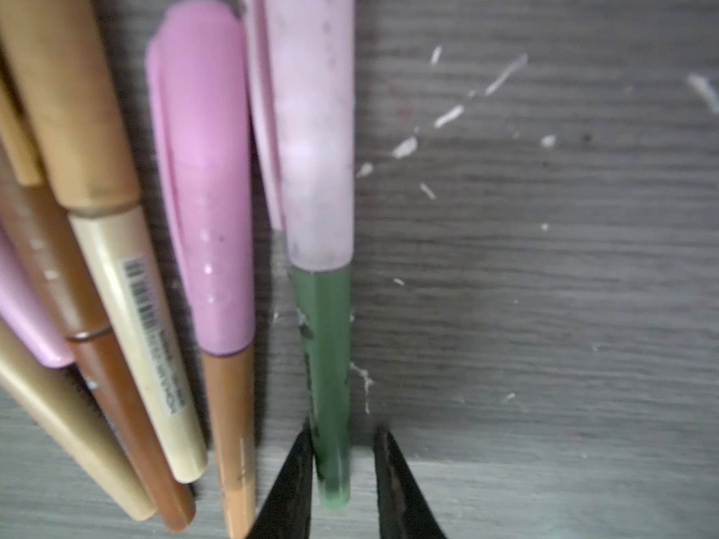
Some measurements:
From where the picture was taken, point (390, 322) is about 0.076 m away.
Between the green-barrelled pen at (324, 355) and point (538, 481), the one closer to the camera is the green-barrelled pen at (324, 355).
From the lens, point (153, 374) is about 0.072 m away.
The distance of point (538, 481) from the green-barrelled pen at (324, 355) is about 0.085 m.
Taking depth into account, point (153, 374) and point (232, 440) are 0.027 m apart.
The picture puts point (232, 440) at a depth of 0.081 m.
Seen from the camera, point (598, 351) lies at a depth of 0.078 m.
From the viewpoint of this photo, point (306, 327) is 0.066 m away.
